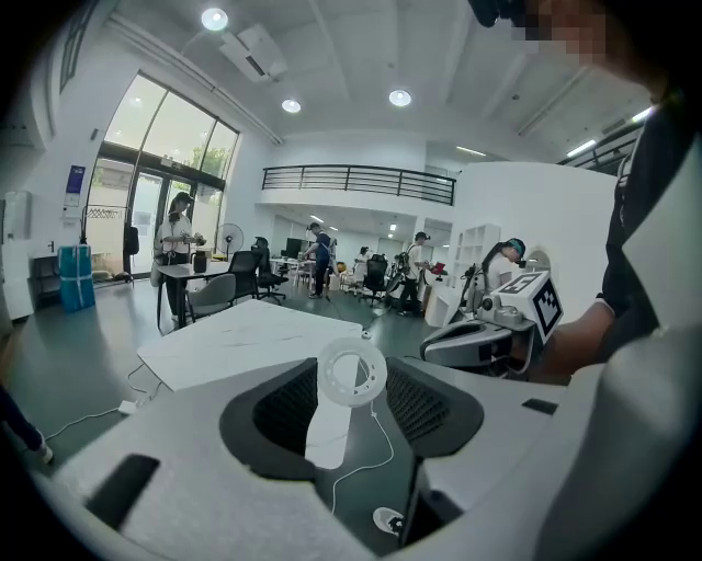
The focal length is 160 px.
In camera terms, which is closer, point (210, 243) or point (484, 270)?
point (484, 270)

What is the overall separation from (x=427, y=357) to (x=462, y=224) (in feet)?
14.282

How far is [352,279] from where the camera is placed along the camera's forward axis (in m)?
4.328

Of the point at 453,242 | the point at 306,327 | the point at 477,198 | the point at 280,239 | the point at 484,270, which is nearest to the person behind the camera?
the point at 306,327

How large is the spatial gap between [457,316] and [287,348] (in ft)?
5.394

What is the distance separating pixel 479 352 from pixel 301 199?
18.082 ft

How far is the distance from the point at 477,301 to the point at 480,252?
144.4 centimetres

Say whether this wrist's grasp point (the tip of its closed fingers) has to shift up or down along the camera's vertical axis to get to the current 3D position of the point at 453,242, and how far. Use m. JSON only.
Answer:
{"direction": "up", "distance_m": 0.965}

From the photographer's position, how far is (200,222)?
3.520 metres

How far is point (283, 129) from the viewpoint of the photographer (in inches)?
165.33

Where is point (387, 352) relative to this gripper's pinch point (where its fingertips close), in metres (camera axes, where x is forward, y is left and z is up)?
(1.837, -0.462, -0.878)

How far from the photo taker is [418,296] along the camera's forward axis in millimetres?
3775

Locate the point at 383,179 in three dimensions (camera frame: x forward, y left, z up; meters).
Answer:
(4.331, -0.958, 2.865)

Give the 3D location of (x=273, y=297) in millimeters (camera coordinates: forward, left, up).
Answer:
(2909, 1418, -361)

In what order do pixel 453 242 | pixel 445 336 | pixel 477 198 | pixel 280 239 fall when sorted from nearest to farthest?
pixel 445 336
pixel 477 198
pixel 453 242
pixel 280 239

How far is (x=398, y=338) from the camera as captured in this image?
234.0cm

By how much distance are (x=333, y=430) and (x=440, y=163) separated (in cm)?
674.6

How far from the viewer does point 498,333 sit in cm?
14.5

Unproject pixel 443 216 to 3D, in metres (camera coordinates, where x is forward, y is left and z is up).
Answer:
(4.040, -2.557, 1.693)

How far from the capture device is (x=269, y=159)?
16.127ft

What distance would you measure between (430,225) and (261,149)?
6156 mm

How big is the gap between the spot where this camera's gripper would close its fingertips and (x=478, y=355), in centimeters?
14.5

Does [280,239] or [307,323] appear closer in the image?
[307,323]

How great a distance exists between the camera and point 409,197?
13.708ft

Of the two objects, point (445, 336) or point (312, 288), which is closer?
point (445, 336)

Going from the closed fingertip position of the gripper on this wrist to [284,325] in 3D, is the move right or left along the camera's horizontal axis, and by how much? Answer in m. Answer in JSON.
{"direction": "left", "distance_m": 0.318}

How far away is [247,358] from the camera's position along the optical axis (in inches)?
18.42
